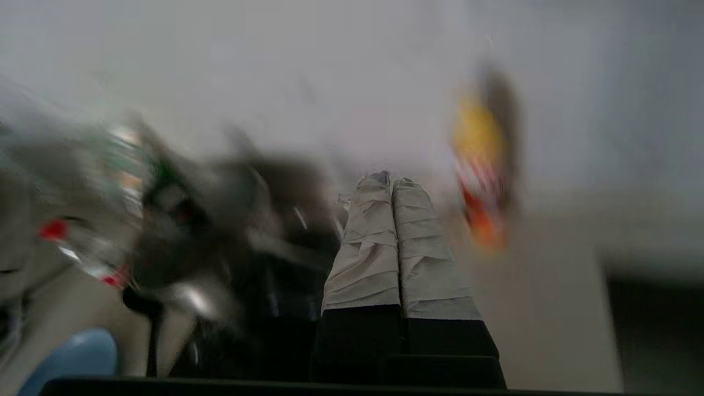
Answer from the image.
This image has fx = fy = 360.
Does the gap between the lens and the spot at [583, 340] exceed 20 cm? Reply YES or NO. YES
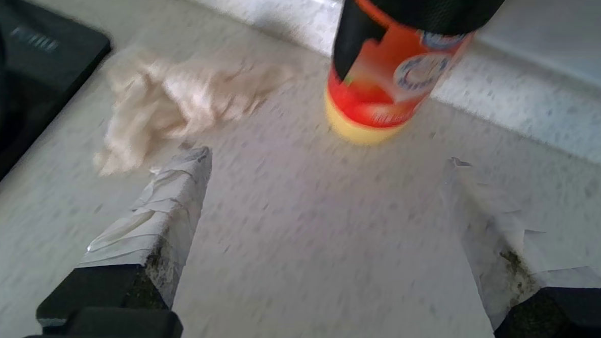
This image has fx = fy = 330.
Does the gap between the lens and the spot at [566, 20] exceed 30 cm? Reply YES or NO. NO
